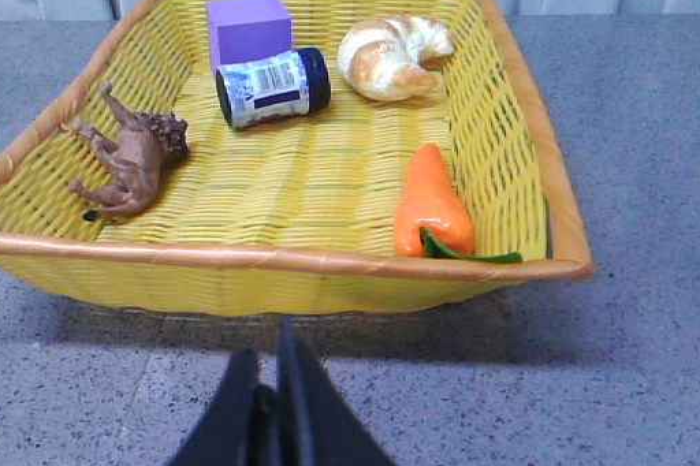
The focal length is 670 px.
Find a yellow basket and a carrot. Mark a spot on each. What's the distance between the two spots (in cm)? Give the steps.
Yellow basket: pixel (272, 222), depth ~ 40.5 cm
Carrot: pixel (431, 204), depth ~ 34.5 cm
Difference in the image plane ~ 8.1 cm
Depth difference = 40.5 - 34.5 = 6.0 cm
Straight-line distance = sqrt(difference in the image plane**2 + depth difference**2) = sqrt(8.1**2 + 6.0**2) = 10.1 cm
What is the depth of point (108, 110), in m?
0.461
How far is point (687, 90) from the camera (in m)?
0.539
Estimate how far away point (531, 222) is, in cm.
32.0
